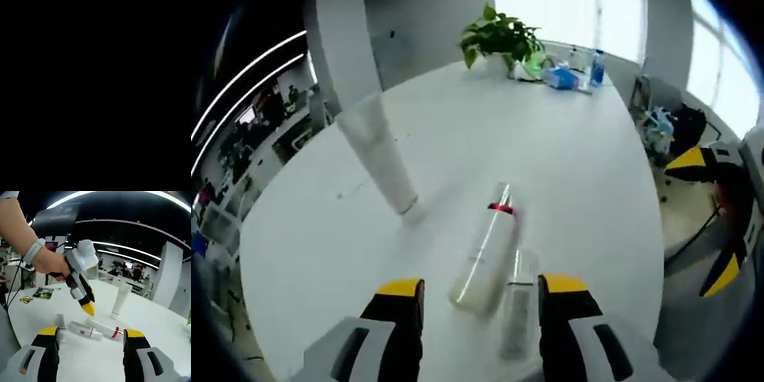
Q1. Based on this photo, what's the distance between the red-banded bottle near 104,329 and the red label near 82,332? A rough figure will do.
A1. 80 mm

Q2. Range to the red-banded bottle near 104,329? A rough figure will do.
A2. 276 mm

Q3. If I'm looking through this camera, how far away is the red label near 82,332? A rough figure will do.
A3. 253 mm

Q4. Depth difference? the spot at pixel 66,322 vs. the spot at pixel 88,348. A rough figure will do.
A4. 88 mm

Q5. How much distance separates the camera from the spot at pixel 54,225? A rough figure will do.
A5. 529 mm

